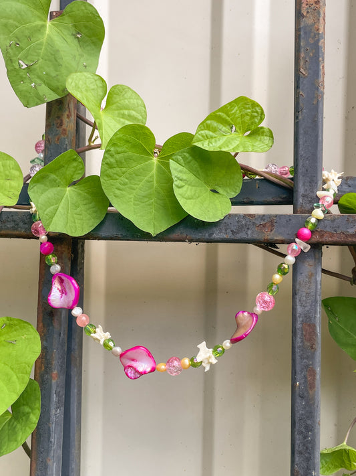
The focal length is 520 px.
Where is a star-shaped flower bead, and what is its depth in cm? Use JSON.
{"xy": [206, 356], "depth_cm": 32.6}
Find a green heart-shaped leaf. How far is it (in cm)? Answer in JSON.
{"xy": [142, 178], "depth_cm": 31.0}
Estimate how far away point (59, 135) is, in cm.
33.2
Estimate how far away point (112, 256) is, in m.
0.426
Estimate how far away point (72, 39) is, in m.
0.320
